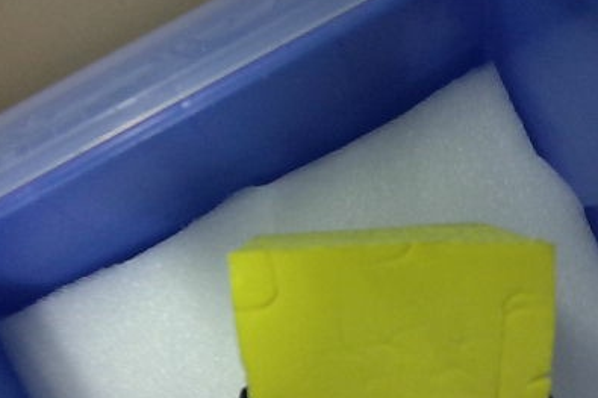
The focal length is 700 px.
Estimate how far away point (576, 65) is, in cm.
16.2
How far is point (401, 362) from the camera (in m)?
0.127
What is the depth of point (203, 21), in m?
0.192
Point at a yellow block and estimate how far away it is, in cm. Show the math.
Position in the image: (394, 371)
Edge pixels: (247, 379), (550, 379)
Span in the image = 550 − 247 = 303 px
Physical span ≈ 5.5 cm
Distance from the camera = focal length × physical span / span in the image = 700 × 5.5 / 303 = 12.7 cm
